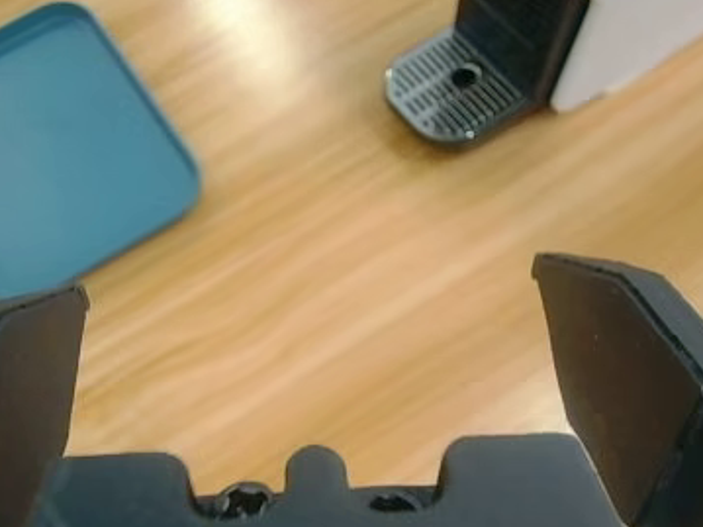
Estimate the true distance between the teal tray at (46, 142) and point (161, 265).
Answer: Approximately 0.145 m.
